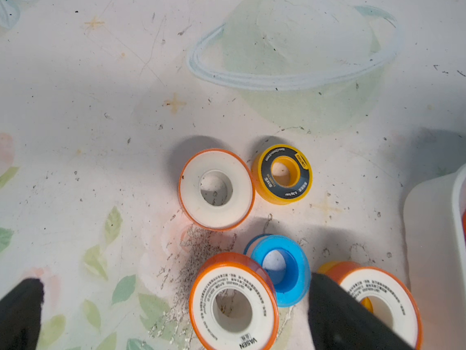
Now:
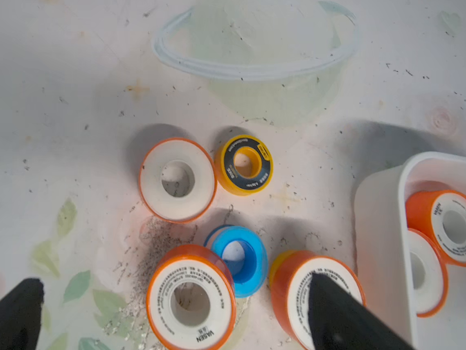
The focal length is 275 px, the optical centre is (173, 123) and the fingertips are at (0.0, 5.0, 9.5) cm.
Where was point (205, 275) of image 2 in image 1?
[246, 282]
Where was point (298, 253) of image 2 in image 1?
[342, 263]
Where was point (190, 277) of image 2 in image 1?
[231, 284]
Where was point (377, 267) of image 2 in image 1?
[432, 281]
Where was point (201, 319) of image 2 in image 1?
[244, 325]
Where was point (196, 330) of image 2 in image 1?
[239, 337]
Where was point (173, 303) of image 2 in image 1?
[215, 309]
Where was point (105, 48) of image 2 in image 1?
[144, 67]
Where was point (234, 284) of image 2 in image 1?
[276, 293]
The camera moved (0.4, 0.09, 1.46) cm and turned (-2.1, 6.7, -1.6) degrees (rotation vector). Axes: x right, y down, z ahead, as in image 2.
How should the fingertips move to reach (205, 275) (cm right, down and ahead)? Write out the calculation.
In image 1: (246, 282)
Lens distortion: small
Corrected for the turn = (246, 282) rotated by (2.1, -6.7, 1.6) degrees = (207, 267)
Disparity in y = 267 − 275 = -8 px, too small to triangulate
Depth ≈ 22.2 cm
Right of the camera ≈ 2.6 cm
Down from the camera ≈ 11.4 cm
From the fingertips = (right, down, depth) − fingertips = (2.6, 11.4, 22.2) − (0.0, 5.0, 9.5) = (2.6, 6.4, 12.7) cm
Between the fingers? no
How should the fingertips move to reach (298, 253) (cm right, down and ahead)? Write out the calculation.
In image 1: (342, 263)
Lens distortion: small
Corrected for the turn = (342, 263) rotated by (2.1, -6.7, 1.6) degrees = (295, 247)
Disparity in y = 247 − 253 = -6 px, too small to triangulate
Depth ≈ 25.5 cm
Right of the camera ≈ 11.5 cm
Down from the camera ≈ 11.2 cm
From the fingertips = (right, down, depth) − fingertips = (11.5, 11.2, 25.5) − (0.0, 5.0, 9.5) = (11.5, 6.2, 16.0) cm
Between the fingers? no
